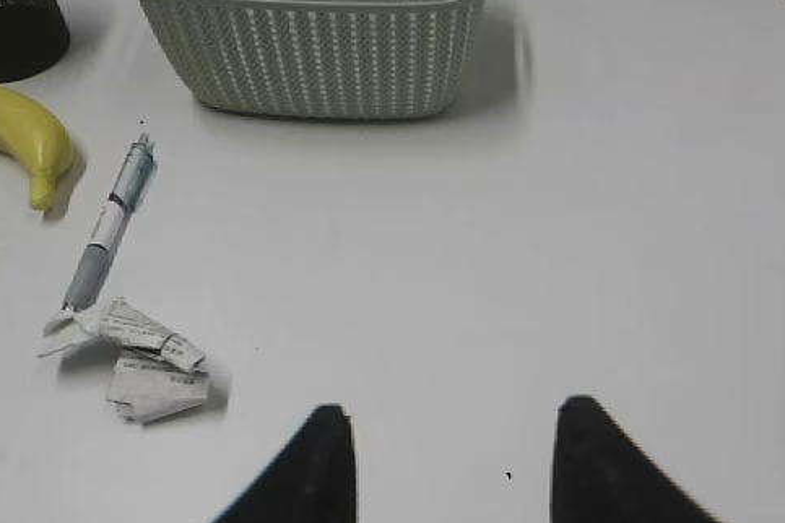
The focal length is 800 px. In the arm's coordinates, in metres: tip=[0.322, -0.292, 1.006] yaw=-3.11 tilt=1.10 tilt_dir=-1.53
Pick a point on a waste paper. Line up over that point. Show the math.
Waste paper: pixel (138, 367)
Spot straight below the gripper: below the image
Offset right in the image ~ -0.146 m
Offset up in the image ~ 0.153 m
Image right, in the arm's axes = (cos(yaw), sin(yaw)) = (cos(-3.11), sin(-3.11)) = (-1.000, -0.032)
Image up, in the arm's axes = (-sin(yaw), cos(yaw)) = (0.032, -1.000)
Move = offset right * image right + offset up * image up = -0.146 * (-1.000, -0.032) + 0.153 * (0.032, -1.000) = (0.151, -0.148) m
Target = tip + move = (0.322, -0.292) + (0.151, -0.148) = (0.473, -0.440) m
Length of the move = sqrt(0.151**2 + (-0.148)**2) = 0.211 m
Lined up already (within 0.02 m)? 0.211 >= 0.02, so no
